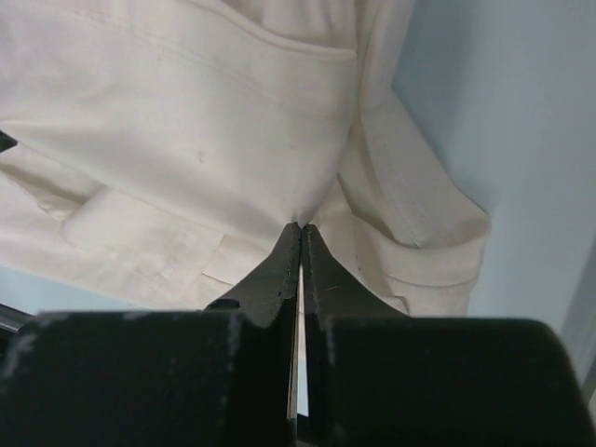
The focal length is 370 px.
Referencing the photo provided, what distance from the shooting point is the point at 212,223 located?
7.48 inches

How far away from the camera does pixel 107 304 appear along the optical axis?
0.983 ft

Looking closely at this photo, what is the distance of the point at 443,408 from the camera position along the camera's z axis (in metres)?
0.030

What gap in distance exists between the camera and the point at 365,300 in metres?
0.087

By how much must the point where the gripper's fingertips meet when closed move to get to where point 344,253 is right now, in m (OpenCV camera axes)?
(0.021, -0.004, 0.023)

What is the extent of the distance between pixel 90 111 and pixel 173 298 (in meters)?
0.123

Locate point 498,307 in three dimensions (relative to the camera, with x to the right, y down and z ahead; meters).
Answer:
(0.088, 0.037, 0.162)

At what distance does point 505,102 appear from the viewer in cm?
12.7

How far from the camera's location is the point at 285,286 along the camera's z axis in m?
0.096

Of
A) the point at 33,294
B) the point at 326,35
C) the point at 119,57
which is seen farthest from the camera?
the point at 33,294

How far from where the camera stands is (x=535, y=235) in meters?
0.142

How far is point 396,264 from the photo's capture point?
0.546 ft

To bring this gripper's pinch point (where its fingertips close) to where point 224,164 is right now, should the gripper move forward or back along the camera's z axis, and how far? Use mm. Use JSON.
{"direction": "forward", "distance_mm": 25}

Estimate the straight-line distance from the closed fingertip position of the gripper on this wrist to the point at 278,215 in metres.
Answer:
0.034

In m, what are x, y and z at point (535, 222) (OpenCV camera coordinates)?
(0.091, -0.001, 0.140)

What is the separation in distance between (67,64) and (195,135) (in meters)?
0.076

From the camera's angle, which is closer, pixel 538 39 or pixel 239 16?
pixel 538 39

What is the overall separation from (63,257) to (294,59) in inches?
9.28

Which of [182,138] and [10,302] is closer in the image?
[182,138]

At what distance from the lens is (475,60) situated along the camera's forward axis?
4.89 inches

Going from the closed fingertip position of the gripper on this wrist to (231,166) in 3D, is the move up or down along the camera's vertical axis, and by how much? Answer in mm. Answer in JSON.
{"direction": "up", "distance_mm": 45}

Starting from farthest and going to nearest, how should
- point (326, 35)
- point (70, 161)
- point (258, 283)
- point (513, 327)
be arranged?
point (70, 161)
point (326, 35)
point (258, 283)
point (513, 327)

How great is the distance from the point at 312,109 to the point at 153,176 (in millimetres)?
94

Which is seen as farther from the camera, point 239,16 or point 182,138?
point 182,138

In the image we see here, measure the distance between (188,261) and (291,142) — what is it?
10.7 centimetres

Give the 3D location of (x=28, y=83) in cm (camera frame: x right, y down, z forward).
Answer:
(-14.4, -7.5, 18.9)
